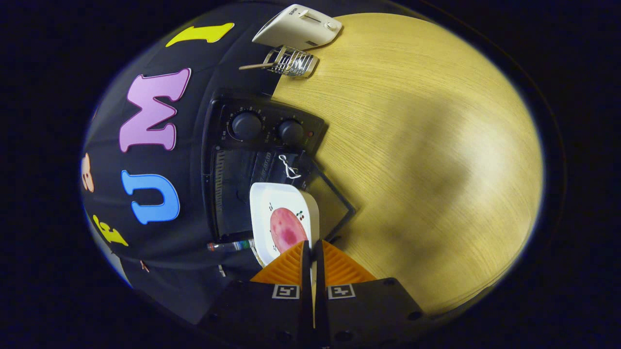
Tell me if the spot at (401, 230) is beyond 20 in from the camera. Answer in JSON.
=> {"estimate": false}
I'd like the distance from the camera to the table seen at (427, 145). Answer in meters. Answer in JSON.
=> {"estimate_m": 0.156}
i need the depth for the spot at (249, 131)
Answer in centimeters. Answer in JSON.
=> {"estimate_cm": 17.4}
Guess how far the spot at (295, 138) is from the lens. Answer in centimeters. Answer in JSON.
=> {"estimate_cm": 22.9}
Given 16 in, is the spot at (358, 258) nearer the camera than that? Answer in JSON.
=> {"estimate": true}
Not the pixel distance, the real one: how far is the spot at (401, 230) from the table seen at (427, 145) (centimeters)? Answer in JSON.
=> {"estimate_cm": 13.5}
